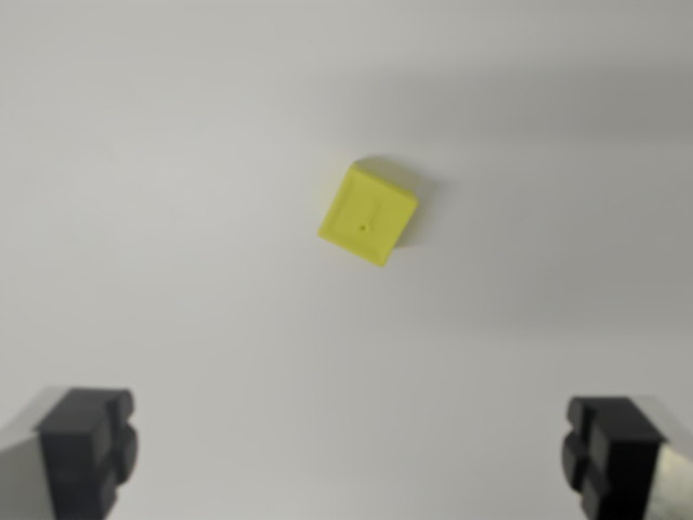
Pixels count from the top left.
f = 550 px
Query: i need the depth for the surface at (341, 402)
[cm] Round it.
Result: 47 cm
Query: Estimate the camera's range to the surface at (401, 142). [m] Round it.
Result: 0.42 m
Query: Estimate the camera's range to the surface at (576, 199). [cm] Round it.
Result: 42 cm
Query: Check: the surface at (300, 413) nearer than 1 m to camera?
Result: yes
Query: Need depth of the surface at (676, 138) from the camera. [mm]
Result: 411 mm
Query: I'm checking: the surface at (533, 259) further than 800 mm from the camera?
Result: no
